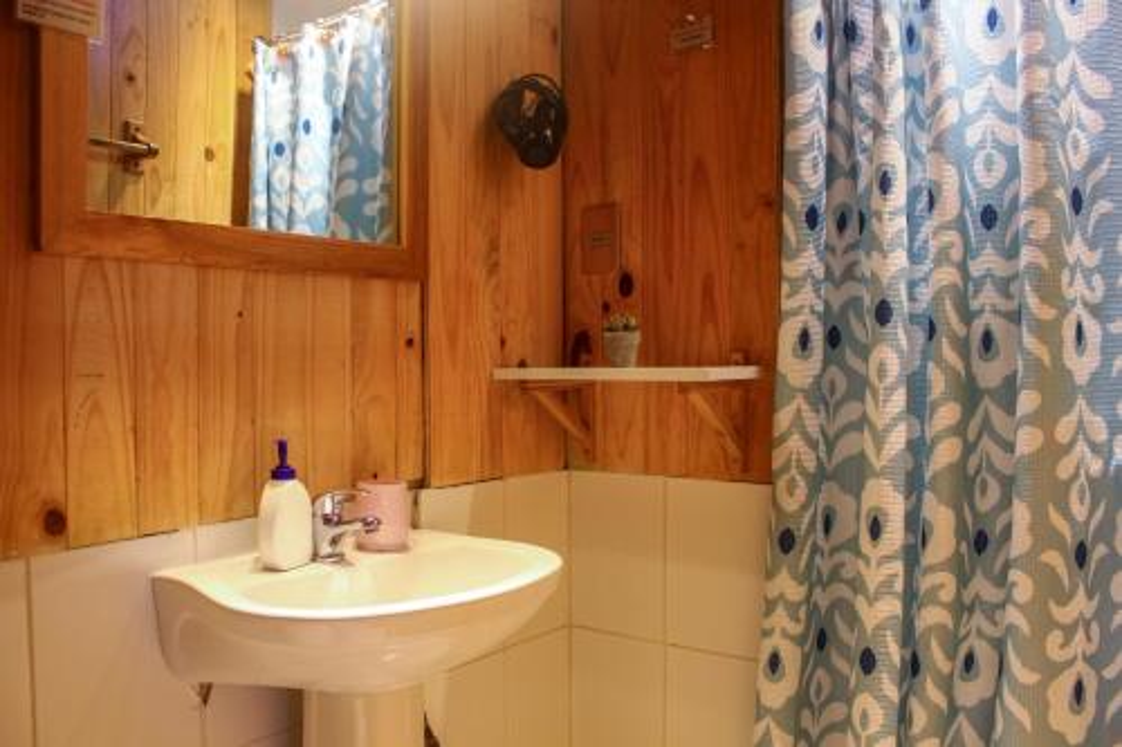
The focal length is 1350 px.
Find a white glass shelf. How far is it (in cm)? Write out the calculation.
Pixel: (633, 373)
Edges: (494, 375), (759, 373)
Apparent span = √((759 − 494)² + (375 − 373)²) = 265 px
Physical span ≈ 42.0 cm
Distance from the camera = focal length × physical span ÷ apparent span = 1350 × 42.0 ÷ 265 = 214.0 cm
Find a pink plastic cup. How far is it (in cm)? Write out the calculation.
Pixel: (389, 514)
Edges: (380, 481), (389, 550)
Apparent span = √((389 − 380)² + (550 − 481)²) = 70 px
Physical span ≈ 10.5 cm
Distance from the camera = focal length × physical span ÷ apparent span = 1350 × 10.5 ÷ 70 = 202.5 cm
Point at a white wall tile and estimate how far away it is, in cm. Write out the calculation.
Pixel: (716, 564)
Edges: (716, 483), (716, 651)
Apparent span = 651 − 483 = 168 px
Physical span ≈ 28.9 cm
Distance from the camera = focal length × physical span ÷ apparent span = 1350 × 28.9 ÷ 168 = 232.2 cm
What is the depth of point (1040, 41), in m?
1.94
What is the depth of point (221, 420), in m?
1.92
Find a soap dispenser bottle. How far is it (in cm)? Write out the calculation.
Pixel: (283, 517)
Edges: (283, 440), (286, 568)
Apparent span = √((286 − 283)² + (568 − 440)²) = 128 px
Physical span ≈ 17.8 cm
Distance from the camera = focal length × physical span ÷ apparent span = 1350 × 17.8 ÷ 128 = 187.7 cm
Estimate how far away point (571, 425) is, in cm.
246.5
